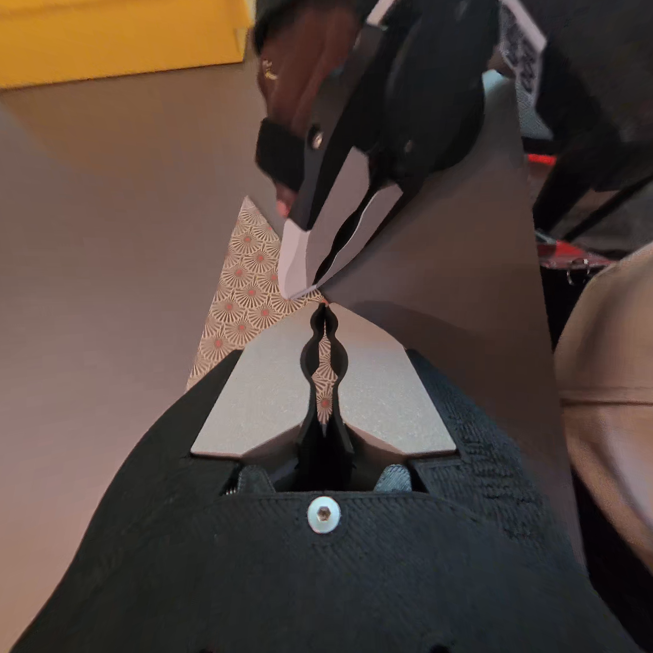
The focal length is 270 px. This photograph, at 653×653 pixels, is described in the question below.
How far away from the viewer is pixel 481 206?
0.195m

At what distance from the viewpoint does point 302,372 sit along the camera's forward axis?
8.6cm

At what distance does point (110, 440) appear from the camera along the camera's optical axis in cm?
16.6

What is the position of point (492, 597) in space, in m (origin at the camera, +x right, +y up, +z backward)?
(0.024, -0.040, -0.040)

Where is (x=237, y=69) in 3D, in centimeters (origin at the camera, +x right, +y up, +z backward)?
(-8.5, 24.5, -26.1)

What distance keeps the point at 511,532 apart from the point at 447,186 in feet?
0.705

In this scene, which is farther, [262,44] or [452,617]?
[262,44]

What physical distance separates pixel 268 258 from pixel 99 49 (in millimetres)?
264

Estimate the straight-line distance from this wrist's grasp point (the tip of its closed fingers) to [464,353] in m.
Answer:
0.090

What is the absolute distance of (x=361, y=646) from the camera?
1.44 inches

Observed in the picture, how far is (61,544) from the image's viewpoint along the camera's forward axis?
151 millimetres

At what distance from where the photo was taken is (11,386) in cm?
18.1

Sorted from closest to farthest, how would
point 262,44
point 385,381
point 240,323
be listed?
point 385,381
point 262,44
point 240,323

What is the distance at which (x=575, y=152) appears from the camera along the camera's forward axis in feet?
0.324

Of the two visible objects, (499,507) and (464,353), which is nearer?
(499,507)

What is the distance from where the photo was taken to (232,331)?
182 mm

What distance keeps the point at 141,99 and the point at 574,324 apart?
0.429 metres

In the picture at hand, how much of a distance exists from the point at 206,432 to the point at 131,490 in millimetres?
17

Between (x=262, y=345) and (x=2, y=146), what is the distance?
36.1 centimetres

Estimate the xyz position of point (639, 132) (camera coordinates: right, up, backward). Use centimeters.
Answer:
(8.5, 5.3, -7.4)

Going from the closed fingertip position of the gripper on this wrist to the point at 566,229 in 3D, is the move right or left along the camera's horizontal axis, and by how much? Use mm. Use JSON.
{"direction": "right", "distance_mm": 742}

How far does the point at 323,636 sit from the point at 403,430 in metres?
0.040

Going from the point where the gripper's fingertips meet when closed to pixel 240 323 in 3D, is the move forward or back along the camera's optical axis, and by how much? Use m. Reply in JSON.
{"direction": "forward", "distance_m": 0.039}

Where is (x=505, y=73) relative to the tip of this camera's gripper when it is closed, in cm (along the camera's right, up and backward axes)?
(12.9, 17.0, -5.2)

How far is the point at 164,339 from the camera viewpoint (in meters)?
0.184

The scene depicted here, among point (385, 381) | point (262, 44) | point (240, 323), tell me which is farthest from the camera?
point (240, 323)
